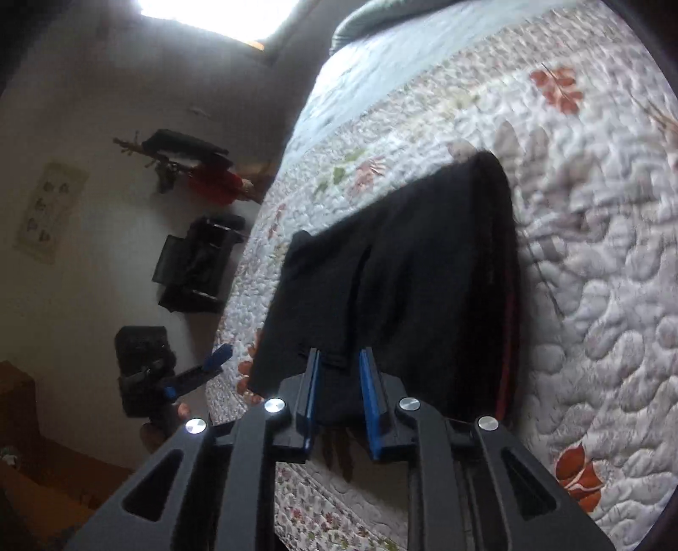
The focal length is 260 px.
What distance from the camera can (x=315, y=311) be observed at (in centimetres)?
23.6

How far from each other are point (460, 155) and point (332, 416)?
0.25 metres

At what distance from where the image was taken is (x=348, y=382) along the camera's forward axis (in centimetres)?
17.4

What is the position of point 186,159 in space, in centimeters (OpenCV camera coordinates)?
(-119.7, -101.9, 160.0)

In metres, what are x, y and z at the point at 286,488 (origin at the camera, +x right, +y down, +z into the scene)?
(-0.067, 0.253, 0.257)

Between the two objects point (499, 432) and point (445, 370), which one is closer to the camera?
point (499, 432)

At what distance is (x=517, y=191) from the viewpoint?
0.15 metres

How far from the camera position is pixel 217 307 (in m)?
1.79

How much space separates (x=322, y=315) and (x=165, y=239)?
2280 mm

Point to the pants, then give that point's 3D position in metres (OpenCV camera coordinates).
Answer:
(424, 276), at (0.044, -0.007, 0.131)

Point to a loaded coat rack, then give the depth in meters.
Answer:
[191, 161], 1.626 meters

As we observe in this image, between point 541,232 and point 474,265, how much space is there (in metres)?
0.08

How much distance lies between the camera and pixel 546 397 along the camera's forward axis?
9.9cm

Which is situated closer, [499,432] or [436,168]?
[499,432]

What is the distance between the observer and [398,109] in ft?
1.16

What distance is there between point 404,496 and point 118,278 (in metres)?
2.43

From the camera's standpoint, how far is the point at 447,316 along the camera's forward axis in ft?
0.37

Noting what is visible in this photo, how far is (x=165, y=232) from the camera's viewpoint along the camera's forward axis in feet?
6.16
